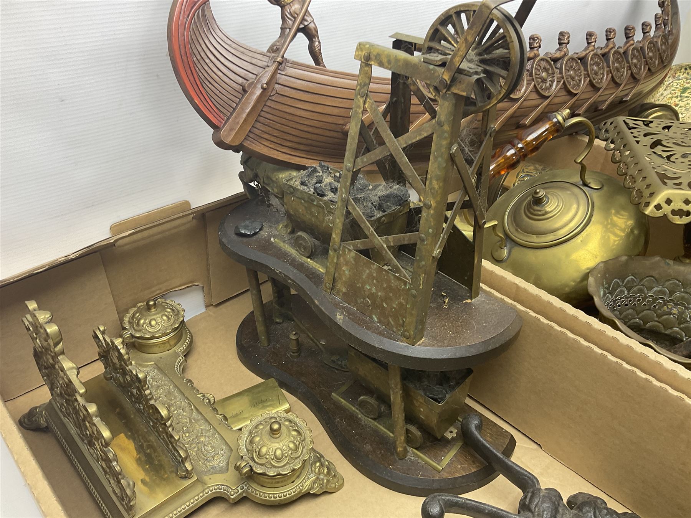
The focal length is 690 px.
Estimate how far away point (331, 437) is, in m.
0.670
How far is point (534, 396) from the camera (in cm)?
64.8
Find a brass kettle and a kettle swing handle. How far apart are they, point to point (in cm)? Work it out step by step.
Brass kettle: at (564, 228), depth: about 67.6 cm
Kettle swing handle: at (586, 182), depth: about 70.6 cm
Difference across the image: about 5.8 cm
Depth difference = 70.6 - 67.6 = 3.0 cm
Straight-line distance = sqrt(difference across the image^2 + depth difference^2) = sqrt(5.8^2 + 3.0^2) = 6.5 cm
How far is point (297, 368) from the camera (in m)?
0.723
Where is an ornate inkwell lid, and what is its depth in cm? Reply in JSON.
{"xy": [273, 445], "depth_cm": 59.2}
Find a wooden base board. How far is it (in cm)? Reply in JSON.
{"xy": [345, 421], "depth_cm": 66.3}
